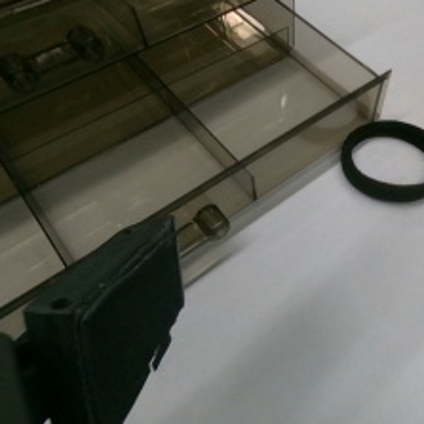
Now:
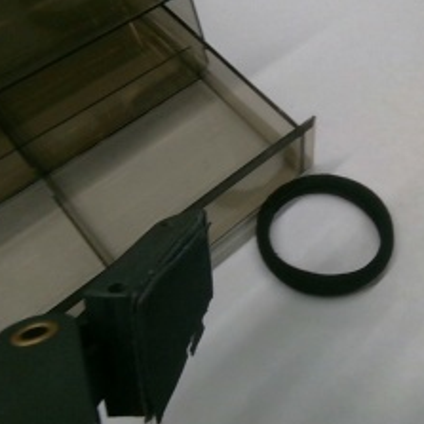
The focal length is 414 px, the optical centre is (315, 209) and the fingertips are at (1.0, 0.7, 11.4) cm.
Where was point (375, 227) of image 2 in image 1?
out of view
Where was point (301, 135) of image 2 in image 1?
[380, 83]
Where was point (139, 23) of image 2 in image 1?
[241, 12]
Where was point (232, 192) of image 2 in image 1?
[316, 130]
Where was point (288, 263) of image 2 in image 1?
[366, 178]
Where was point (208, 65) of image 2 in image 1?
[294, 46]
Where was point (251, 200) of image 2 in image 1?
[337, 137]
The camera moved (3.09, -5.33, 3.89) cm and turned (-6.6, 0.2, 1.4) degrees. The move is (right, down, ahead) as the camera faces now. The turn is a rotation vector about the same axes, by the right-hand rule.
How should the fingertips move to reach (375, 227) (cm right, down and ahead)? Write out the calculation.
Match in image 1: out of view, so can't triangulate
Estimated depth: about 15.3 cm
Right of the camera = (x - centre x) * depth / focal length = (375 - 315) * 15.3 / 414 = 2.2 cm
Down from the camera = (y - centre y) * depth / focal length = (227 - 209) * 15.3 / 414 = 0.7 cm
Offset = (right, down, depth) - fingertips = (2.2, 0.7, 15.3) - (1.0, 0.7, 11.4) = (1.2, 0.0, 3.9) cm
Between the fingers? no
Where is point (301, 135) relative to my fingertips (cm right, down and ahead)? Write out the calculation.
Match in image 1: (380, 83)
Lens distortion: small
With the camera's turn undone = (380, 83) rotated by (6.6, -0.2, -1.4) degrees = (377, 27)
Shift in y = 27 - 135 = -108 px
Pixels from centre = 27 - 209 = -182 px
Depth = (focal length * move down - pixels from centre * move ahead) / shift = (414 * (-5.33) - (-182) * 3.89) / (-108) = (-2206.62 - (-707.98)) / (-108) = -1498.64 / (-108) = 13.9 cm
Right of the camera = (x - centre x) * depth / focal length = (301 - 315) * 13.9 / 414 = -0.5 cm
Down from the camera = (y - centre y) * depth / focal length = (135 - 209) * 13.9 / 414 = -2.5 cm
Offset = (right, down, depth) - fingertips = (-0.5, -2.5, 13.9) - (1.0, 0.7, 11.4) = (-1.5, -3.2, 2.5) cm
Between the fingers? no
